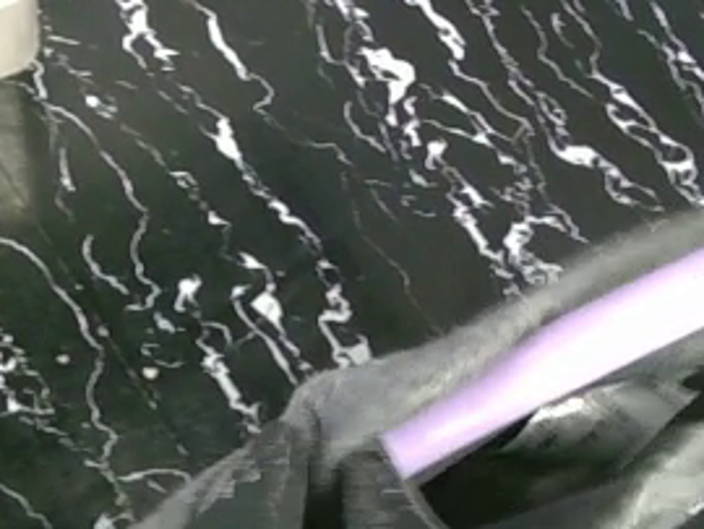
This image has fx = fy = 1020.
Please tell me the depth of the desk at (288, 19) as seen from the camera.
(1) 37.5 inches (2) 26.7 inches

(2) 26.7 inches

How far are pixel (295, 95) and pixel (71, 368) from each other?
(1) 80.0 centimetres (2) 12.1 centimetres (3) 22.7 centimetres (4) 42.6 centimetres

(3) 22.7 centimetres

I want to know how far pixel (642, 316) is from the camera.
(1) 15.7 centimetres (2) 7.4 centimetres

(1) 15.7 centimetres

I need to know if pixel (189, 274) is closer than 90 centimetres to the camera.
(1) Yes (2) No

(1) Yes

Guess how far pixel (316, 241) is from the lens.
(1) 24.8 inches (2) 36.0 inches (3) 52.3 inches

(1) 24.8 inches

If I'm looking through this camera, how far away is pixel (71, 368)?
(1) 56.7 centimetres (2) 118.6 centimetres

(1) 56.7 centimetres

